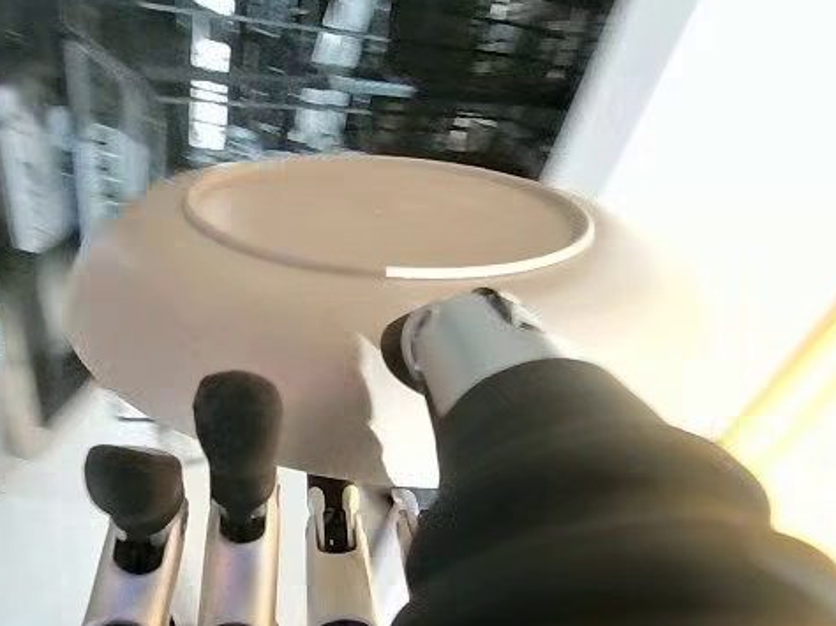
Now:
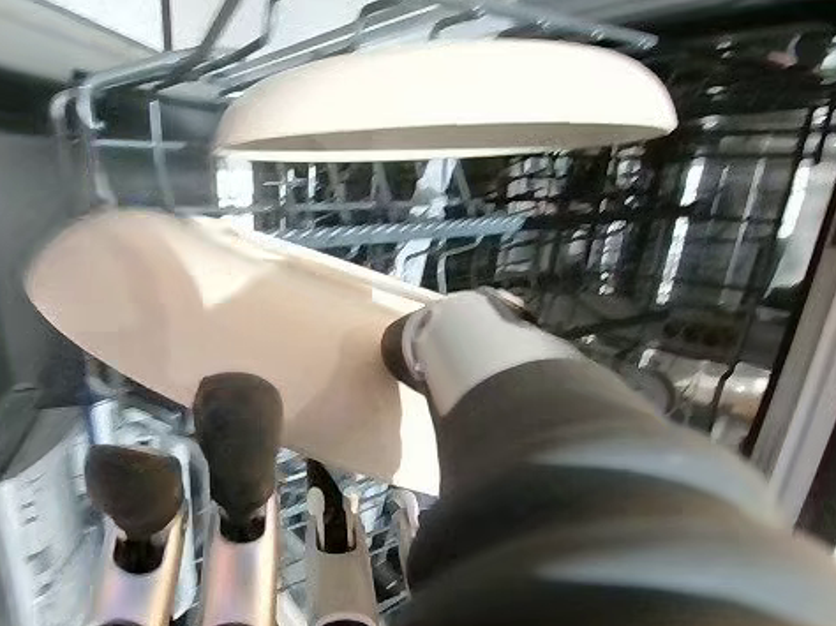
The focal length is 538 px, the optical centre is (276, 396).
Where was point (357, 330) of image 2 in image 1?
moved
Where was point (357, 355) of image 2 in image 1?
moved
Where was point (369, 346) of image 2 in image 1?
moved
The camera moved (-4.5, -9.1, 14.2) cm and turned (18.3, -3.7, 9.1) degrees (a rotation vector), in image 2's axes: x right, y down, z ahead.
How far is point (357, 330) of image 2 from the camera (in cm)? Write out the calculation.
Same point in image 1: it moved, so can't triangulate
Depth: about 12.3 cm
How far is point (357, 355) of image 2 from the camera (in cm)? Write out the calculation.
Same point in image 1: it moved, so can't triangulate
Depth: about 12.3 cm
